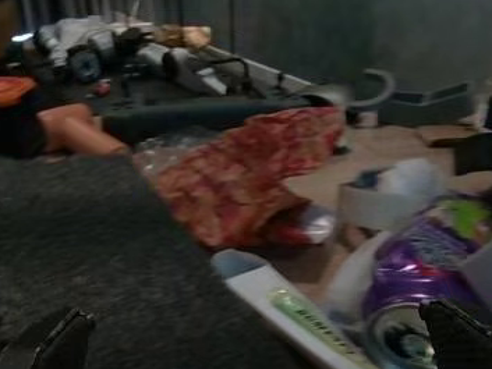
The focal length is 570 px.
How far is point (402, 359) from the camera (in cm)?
26.6
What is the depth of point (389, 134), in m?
0.555
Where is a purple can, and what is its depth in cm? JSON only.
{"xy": [417, 262], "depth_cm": 27.6}
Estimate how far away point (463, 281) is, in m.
0.266
